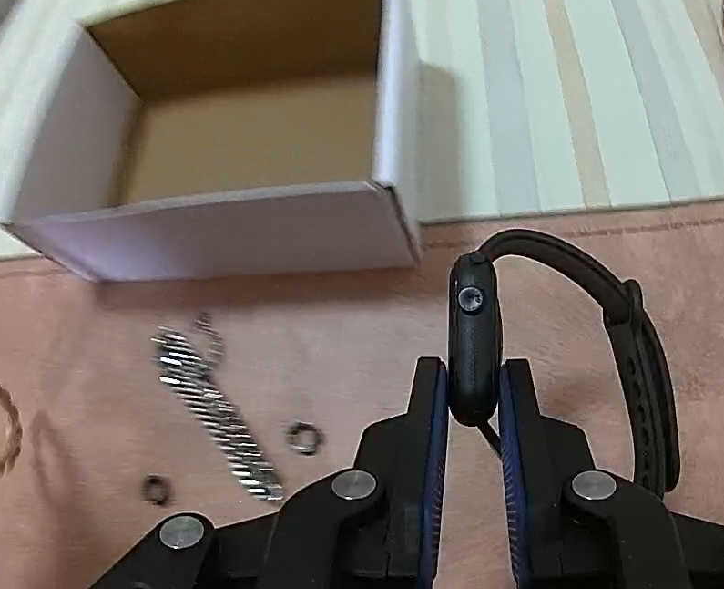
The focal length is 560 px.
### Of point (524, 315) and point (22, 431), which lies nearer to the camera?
point (524, 315)

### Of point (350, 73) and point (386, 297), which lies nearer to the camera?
point (386, 297)

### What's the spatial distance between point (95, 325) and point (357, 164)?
around 15.7 centimetres

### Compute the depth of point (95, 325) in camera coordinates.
around 26.6 centimetres

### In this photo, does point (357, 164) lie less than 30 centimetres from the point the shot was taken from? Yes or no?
yes

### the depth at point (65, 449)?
around 24.8 centimetres

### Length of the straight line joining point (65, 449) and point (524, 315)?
around 23.0 centimetres

